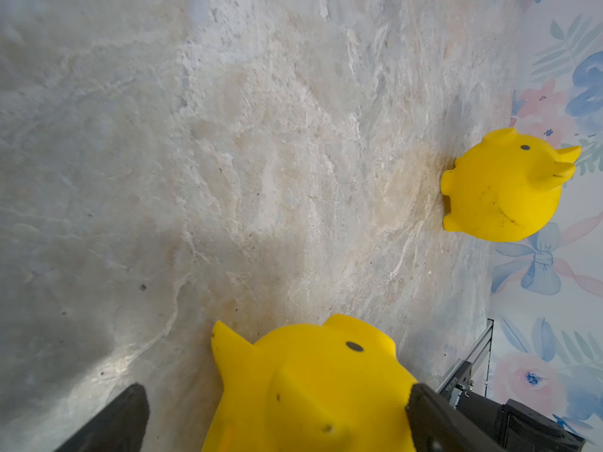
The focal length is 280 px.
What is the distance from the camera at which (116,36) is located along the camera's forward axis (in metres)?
0.098

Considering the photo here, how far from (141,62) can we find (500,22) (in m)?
0.568

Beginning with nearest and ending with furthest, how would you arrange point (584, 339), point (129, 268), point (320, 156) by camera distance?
point (129, 268)
point (320, 156)
point (584, 339)

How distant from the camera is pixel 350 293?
225 mm

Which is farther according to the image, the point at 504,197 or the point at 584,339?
the point at 584,339

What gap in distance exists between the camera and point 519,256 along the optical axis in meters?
0.635

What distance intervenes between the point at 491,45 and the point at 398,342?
43.7cm

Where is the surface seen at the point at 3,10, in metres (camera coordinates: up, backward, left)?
(0.060, -0.077, 0.088)

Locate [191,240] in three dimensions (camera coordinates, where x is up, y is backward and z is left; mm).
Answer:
(-7, -123, 51)

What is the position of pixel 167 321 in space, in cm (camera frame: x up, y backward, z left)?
(-4.0, -11.7, 6.0)

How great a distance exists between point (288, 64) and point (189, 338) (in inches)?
5.77

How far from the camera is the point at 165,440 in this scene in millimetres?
120

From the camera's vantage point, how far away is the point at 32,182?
8.3cm

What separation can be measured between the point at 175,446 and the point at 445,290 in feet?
1.257

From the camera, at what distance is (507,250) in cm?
64.8

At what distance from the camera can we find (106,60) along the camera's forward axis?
0.096 m

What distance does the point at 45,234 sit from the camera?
86 mm

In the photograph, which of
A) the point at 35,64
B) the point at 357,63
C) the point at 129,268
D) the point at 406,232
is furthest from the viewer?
the point at 406,232

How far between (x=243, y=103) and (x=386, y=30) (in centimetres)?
15.9

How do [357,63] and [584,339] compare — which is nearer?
[357,63]

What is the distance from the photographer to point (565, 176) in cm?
27.3

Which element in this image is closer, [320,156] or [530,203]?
[320,156]

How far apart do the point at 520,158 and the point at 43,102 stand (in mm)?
365
